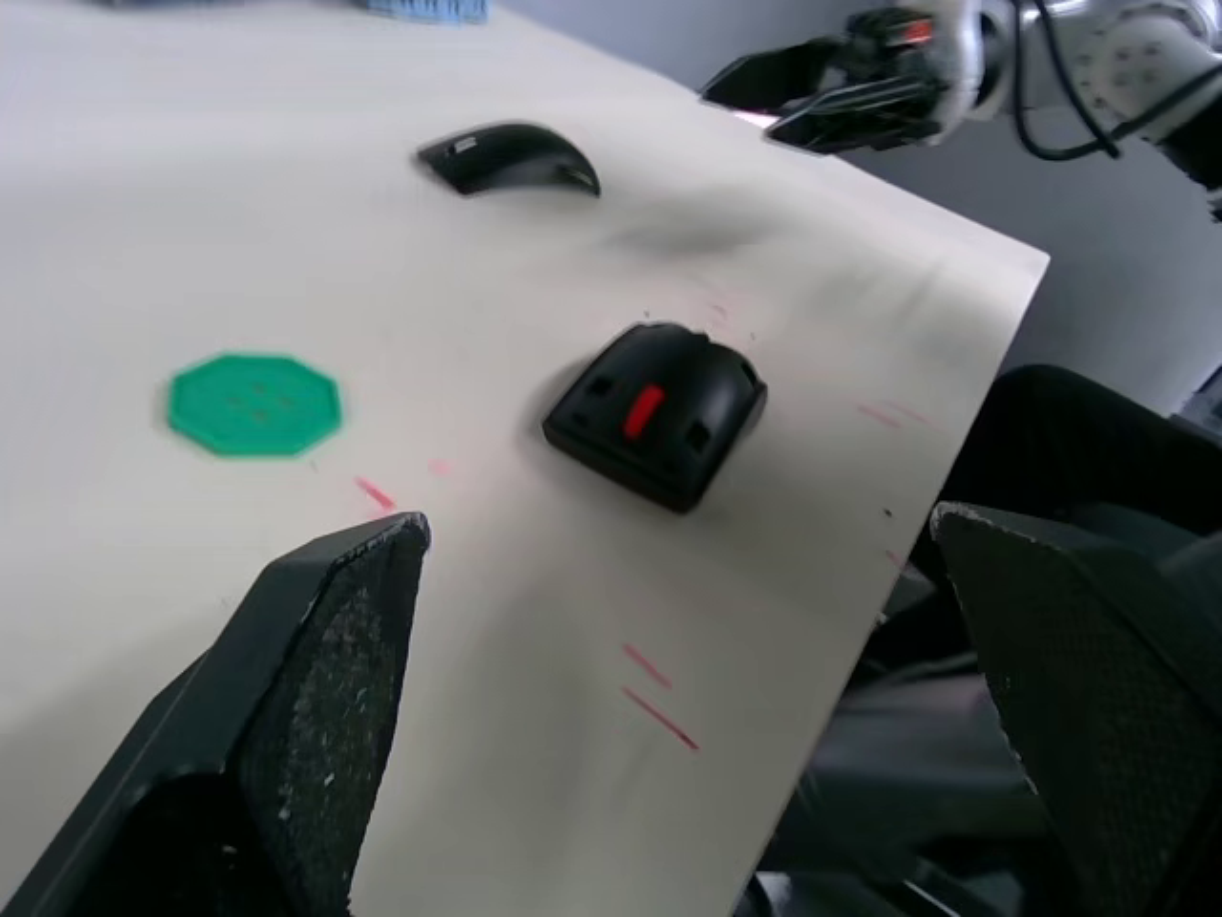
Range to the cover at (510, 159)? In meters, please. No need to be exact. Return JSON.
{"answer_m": 0.42}
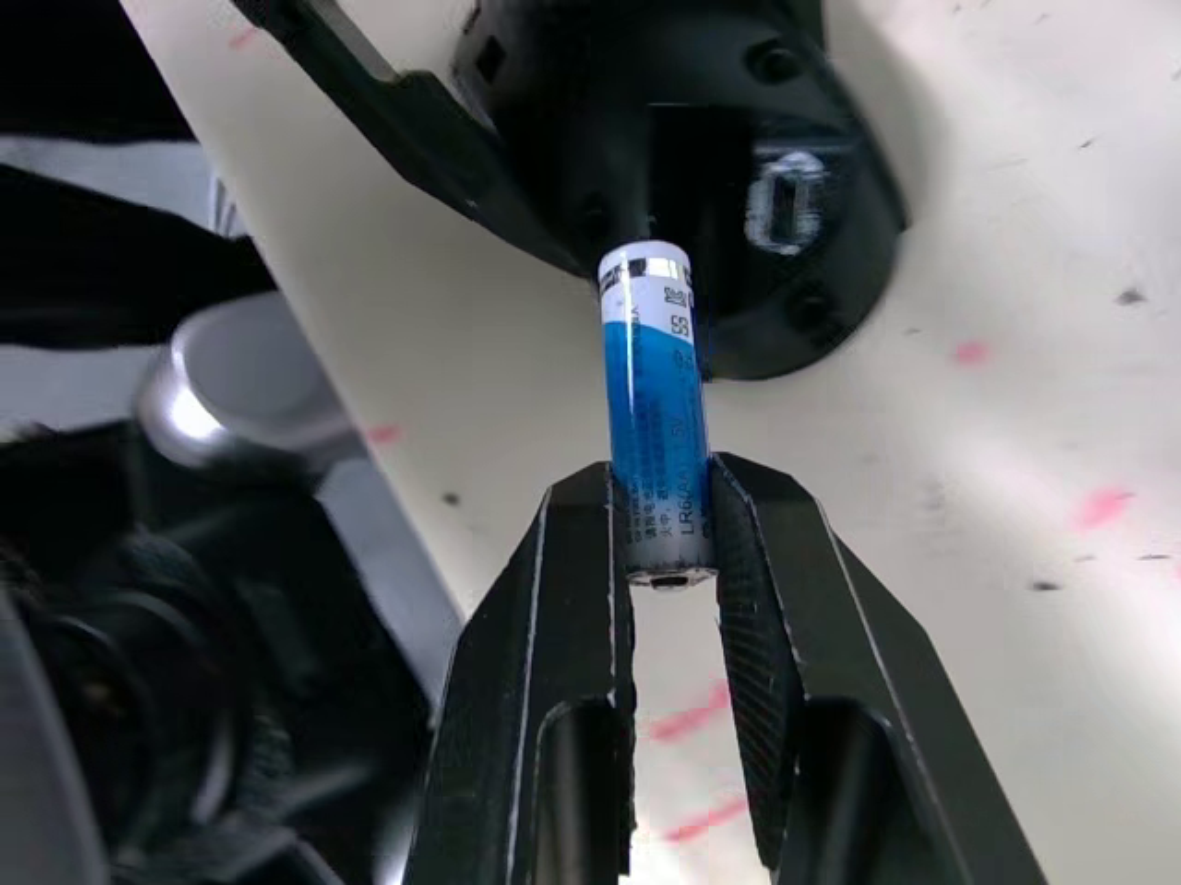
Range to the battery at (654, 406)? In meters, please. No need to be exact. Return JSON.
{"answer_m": 0.10}
